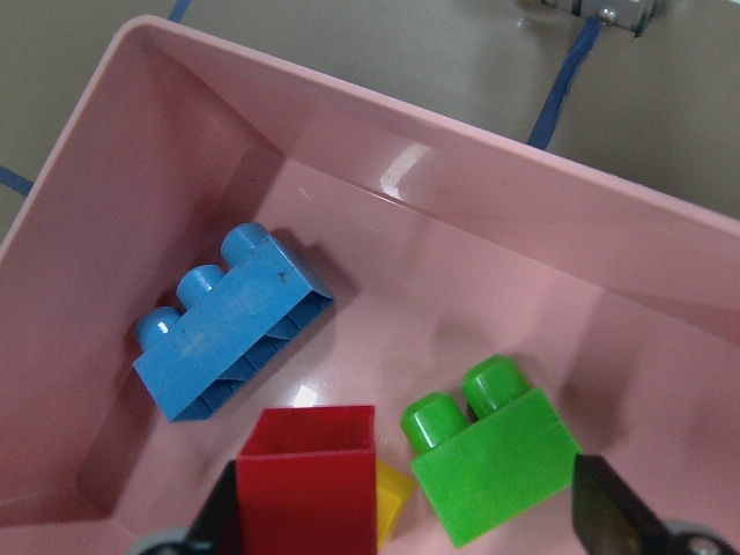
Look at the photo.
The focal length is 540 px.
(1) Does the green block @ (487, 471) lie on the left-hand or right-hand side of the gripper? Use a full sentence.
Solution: Compared with the jaws, the green block @ (487, 471) is off to the right.
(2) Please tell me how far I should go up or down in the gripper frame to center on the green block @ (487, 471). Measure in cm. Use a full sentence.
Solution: For the arm to point straight at the green block @ (487, 471), its up/down shift in the end effector's frame is 2.6 cm down.
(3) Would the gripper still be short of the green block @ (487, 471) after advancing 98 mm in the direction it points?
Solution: No.
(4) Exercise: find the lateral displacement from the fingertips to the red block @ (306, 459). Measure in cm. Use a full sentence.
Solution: The side offset from the fingertips to the red block @ (306, 459) works out to 2.7 cm to the left.
